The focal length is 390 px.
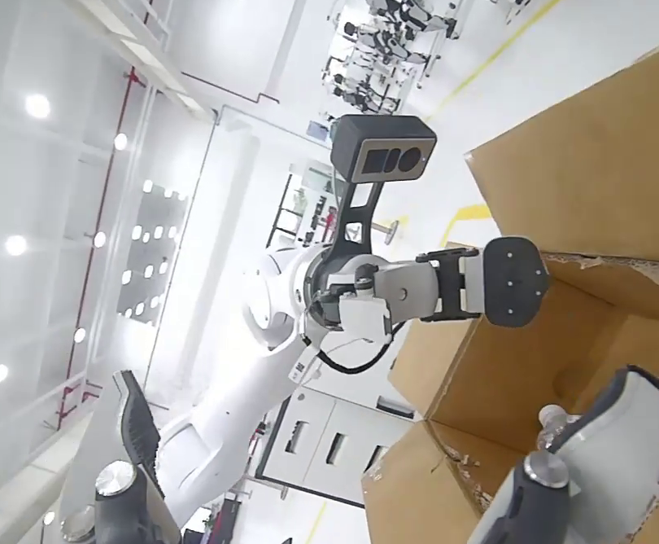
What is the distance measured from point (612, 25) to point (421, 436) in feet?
7.455

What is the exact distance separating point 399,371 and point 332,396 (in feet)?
1.915

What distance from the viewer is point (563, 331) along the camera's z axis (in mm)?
478

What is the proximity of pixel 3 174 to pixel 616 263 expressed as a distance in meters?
4.782

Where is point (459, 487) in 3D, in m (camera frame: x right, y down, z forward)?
(0.119, 0.202, 0.340)

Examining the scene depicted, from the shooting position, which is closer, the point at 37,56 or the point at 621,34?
the point at 621,34

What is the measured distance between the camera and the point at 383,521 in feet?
1.268

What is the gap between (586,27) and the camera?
208.6 cm

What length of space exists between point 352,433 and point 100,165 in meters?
5.098

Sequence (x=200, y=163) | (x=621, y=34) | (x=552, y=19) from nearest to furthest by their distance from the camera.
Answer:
(x=621, y=34) < (x=552, y=19) < (x=200, y=163)

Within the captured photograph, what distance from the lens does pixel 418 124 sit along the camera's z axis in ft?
0.948

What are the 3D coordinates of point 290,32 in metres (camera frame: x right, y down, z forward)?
(-0.507, -2.948, 5.240)

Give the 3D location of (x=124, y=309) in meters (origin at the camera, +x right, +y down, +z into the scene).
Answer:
(-3.126, 0.622, 5.811)

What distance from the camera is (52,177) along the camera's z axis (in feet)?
13.857

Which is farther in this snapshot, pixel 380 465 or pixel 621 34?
pixel 621 34

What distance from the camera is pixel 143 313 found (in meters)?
5.835

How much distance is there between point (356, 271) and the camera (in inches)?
10.81

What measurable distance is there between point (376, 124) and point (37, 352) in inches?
221.99

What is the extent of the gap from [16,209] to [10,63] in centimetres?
132.9

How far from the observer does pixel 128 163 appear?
530.5 cm

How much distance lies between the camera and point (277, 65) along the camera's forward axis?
5.365m

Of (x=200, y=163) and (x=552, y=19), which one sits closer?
(x=552, y=19)

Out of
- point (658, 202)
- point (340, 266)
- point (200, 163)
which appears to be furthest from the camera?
point (200, 163)
